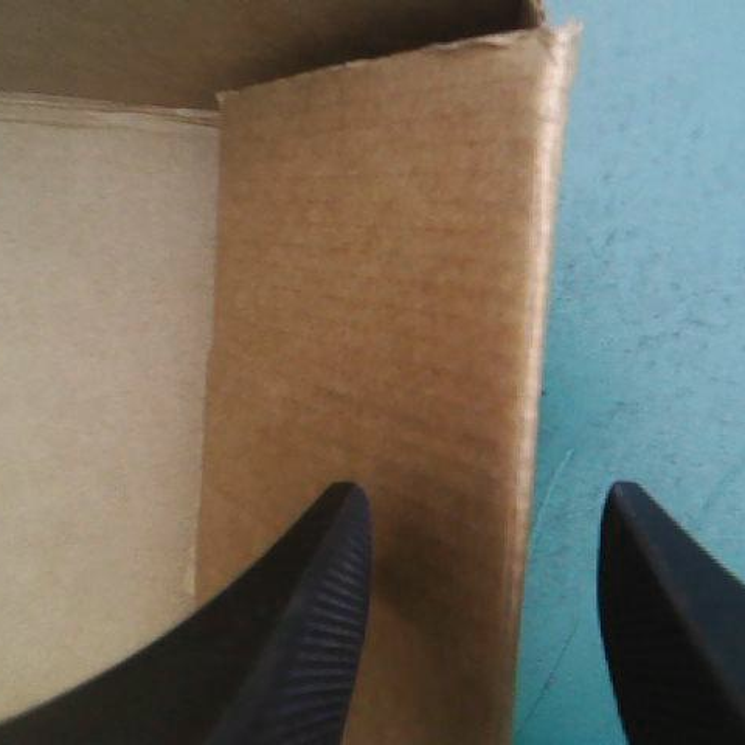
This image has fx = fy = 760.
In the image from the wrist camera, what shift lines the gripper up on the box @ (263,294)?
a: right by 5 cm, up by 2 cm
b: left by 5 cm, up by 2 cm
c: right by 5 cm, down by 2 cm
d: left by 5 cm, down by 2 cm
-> b
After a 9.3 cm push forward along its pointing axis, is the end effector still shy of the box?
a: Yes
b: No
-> b
